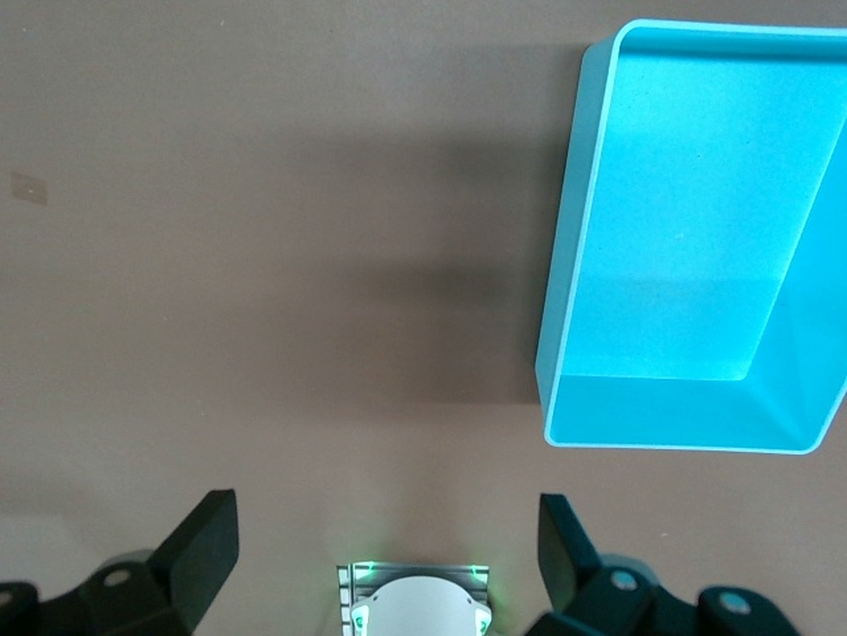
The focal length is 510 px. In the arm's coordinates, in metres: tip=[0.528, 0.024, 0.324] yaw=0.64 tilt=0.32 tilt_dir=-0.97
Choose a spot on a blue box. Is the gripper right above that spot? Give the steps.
Blue box: at (695, 323)
Where the gripper would land: (414, 233)
Error right in the picture ≈ 0.273 m
Error up in the picture ≈ -0.095 m
Picture right, in the arm's axes = (cos(yaw), sin(yaw)) = (cos(0.64), sin(0.64)) = (0.802, 0.597)
Picture up, in the arm's axes = (-sin(yaw), cos(yaw)) = (-0.597, 0.802)
Move = error right × picture right + error up × picture up = 0.273 × (0.802, 0.597) + (-0.095) × (-0.597, 0.802) = (0.276, 0.087) m
Goal = tip + move = (0.528, 0.024) + (0.276, 0.087) = (0.804, 0.111) m
Length of the move = √(0.276² + 0.087²) = 0.289 m
Lined up (within 0.02 m)? 0.289 ≥ 0.02, so no
